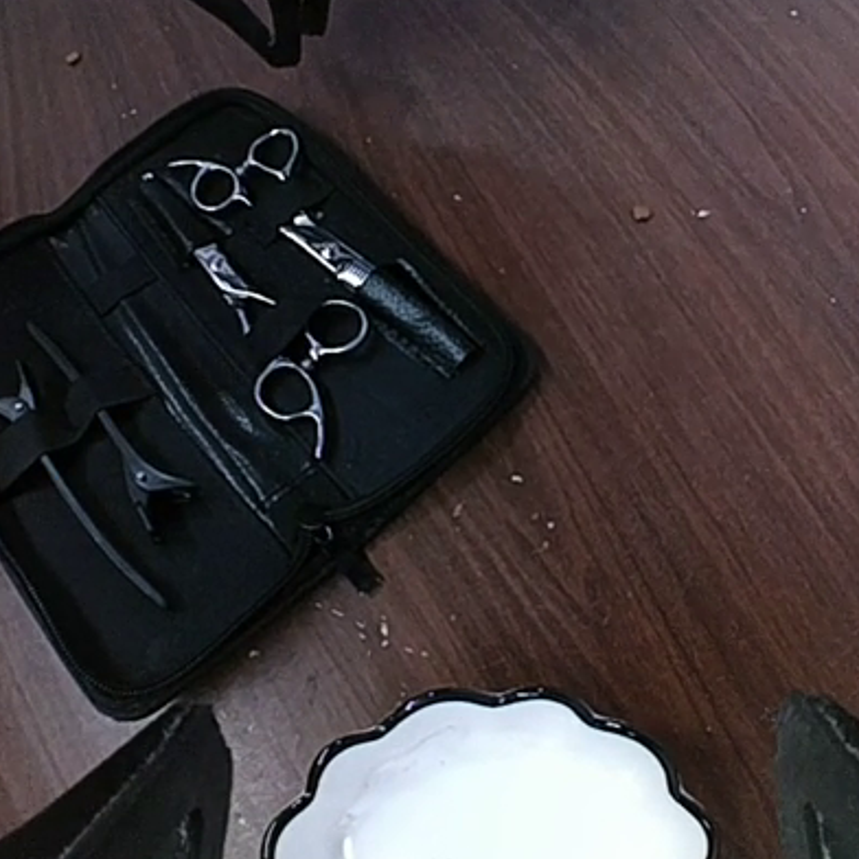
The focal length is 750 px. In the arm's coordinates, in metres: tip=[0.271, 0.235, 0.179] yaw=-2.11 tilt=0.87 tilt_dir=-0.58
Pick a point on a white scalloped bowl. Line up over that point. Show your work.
White scalloped bowl: at (502, 796)
Where the gripper would land: (483, 719)
Offset right in the picture ~ 0.006 m
Offset up in the picture ~ -0.027 m
Picture right, in the arm's axes = (cos(yaw), sin(yaw)) = (cos(-2.11), sin(-2.11)) = (-0.513, -0.858)
Picture up, in the arm's axes = (-sin(yaw), cos(yaw)) = (0.858, -0.513)
Move = offset right * picture right + offset up * picture up = 0.006 * (-0.513, -0.858) + (-0.027) * (0.858, -0.513) = (-0.026, 0.009) m
New position = tip + move = (0.271, 0.235) + (-0.026, 0.009) = (0.245, 0.244) m
Length of the move = sqrt((-0.026)**2 + 0.009**2) = 0.028 m
Lined up before the move (within 0.02 m)? 0.028 >= 0.02, so no
